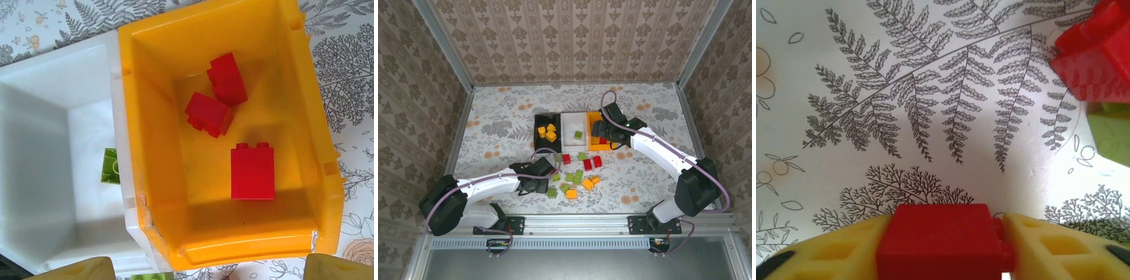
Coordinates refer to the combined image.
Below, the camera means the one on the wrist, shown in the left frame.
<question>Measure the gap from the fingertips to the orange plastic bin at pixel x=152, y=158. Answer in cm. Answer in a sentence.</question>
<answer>The orange plastic bin at pixel x=152, y=158 is located 10.8 centimetres from the end effector's fingertips.</answer>
